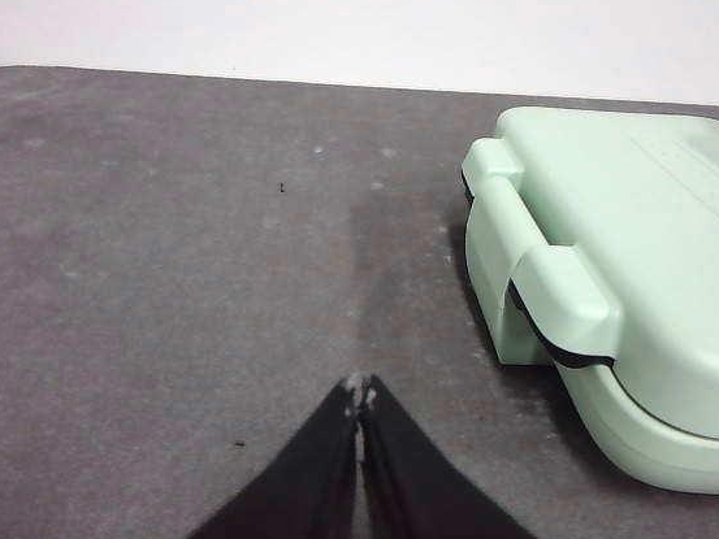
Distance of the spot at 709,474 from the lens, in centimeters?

Estimated at 21.3 cm.

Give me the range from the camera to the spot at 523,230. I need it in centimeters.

Maybe 27.8 cm.

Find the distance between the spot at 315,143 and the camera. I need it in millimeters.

About 532 mm from the camera.

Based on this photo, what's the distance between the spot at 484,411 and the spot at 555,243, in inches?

Somewhere around 3.4 in.

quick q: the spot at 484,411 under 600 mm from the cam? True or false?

true

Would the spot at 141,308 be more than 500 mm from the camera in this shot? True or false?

false

